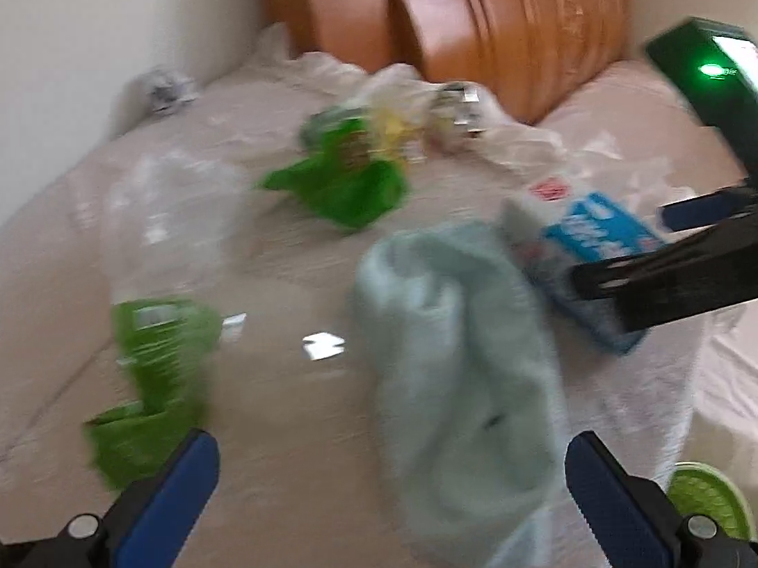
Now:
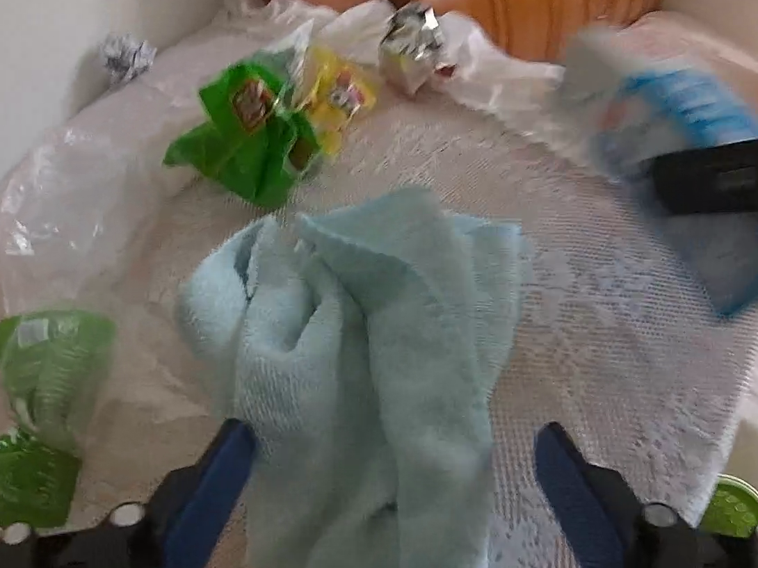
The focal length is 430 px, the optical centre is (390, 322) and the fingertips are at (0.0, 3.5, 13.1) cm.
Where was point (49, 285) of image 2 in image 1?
[159, 279]
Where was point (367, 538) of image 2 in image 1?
[481, 441]
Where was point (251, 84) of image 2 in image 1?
[360, 134]
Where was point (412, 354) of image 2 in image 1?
[505, 319]
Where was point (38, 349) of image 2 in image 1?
[162, 330]
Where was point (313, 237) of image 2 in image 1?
[436, 244]
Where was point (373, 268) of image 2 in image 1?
[473, 267]
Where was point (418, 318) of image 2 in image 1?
[507, 296]
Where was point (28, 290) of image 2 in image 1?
[140, 282]
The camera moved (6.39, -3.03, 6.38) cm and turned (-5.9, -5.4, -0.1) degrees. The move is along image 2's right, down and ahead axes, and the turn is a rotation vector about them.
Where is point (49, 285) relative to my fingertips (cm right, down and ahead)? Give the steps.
Match in image 1: (159, 279)
Lens distortion: too large to triangulate
Estimated depth ≈ 16.9 cm
Right of the camera ≈ -17.7 cm
Down from the camera ≈ -1.9 cm
Offset = (right, down, depth) − fingertips = (-17.7, -1.9, 16.9) − (0.0, 3.5, 13.1) = (-17.7, -5.4, 3.8) cm
Between the fingers? no
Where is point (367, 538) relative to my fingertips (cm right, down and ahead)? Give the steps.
Match in image 1: (481, 441)
Lens distortion: large, but it has little effect on this depth
Without the rotation = (481, 441) rotated by (5.9, 5.4, 0.1) degrees = (522, 397)
Shift in x = 522 − 367 = 155 px
Pixels from centre = 522 − 390 = 132 px
Depth = (focal length × move right − pixels from centre × move ahead) / shift = (430 × 6.39 − 132 × 6.38) / 155 = (2747.7 − 842.16) / 155 = 1905.54 / 155 = 12.3 cm
Right of the camera ≈ -0.7 cm
Down from the camera ≈ 6.8 cm
Offset = (right, down, depth) − fingertips = (-0.7, 6.8, 12.3) − (0.0, 3.5, 13.1) = (-0.7, 3.3, -0.8) cm
Between the fingers? no
